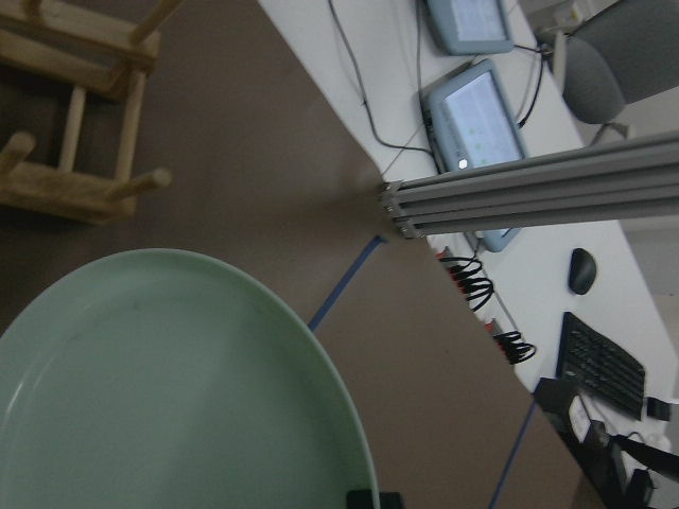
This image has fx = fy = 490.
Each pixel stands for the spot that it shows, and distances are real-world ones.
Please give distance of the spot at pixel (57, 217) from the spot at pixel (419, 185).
Approx. 34 cm.
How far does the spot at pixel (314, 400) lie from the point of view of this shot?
Approx. 21 cm.
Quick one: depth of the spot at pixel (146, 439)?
Approx. 21 cm.
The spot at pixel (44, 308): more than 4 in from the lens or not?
Yes.
